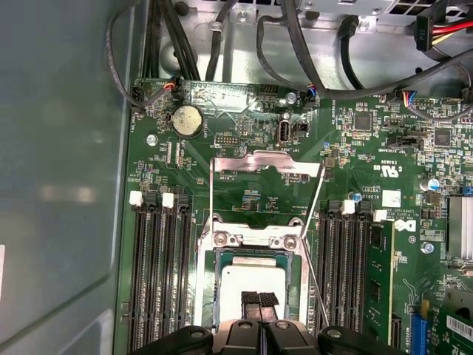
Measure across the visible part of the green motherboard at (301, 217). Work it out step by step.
Actual span ≈ 22.6 cm
Edge pixels: (123, 217), (448, 217)
Span in the image = 448 − 123 = 325 px
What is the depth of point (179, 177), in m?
0.201
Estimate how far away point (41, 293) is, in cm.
11.9
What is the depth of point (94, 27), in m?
0.151
